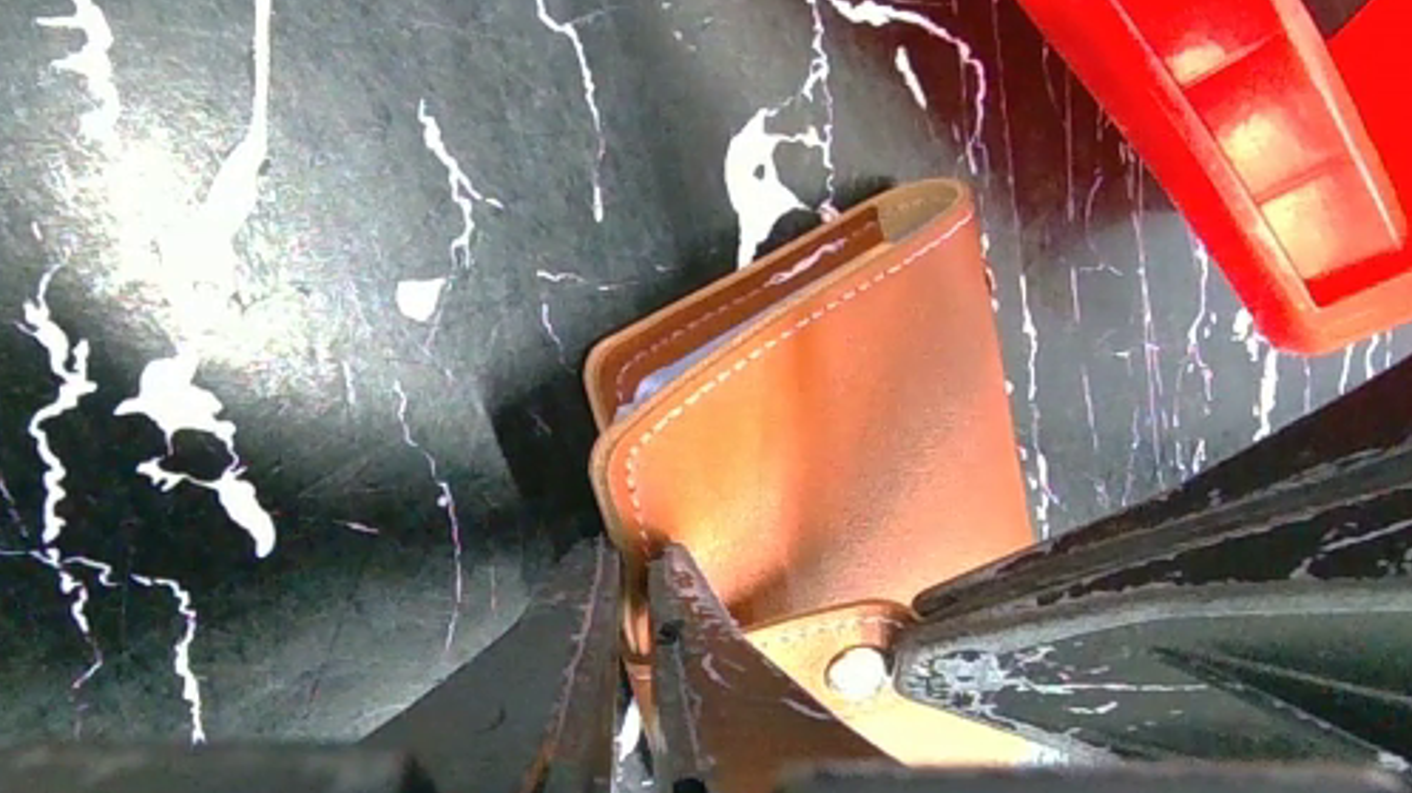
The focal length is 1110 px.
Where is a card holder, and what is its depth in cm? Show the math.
Pixel: (805, 422)
Endpoints: (766, 261), (841, 648)
Apparent size = sqrt((841 - 766)**2 + (648 - 261)**2) = 394 px
True size ~ 5.7 cm
Distance = focal length * true size / apparent size = 1110 * 5.7 / 394 = 16.1 cm
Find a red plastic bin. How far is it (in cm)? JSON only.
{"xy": [1356, 171], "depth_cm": 17.9}
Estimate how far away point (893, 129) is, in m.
0.18
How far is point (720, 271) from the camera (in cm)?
16.4
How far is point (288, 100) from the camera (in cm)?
12.4
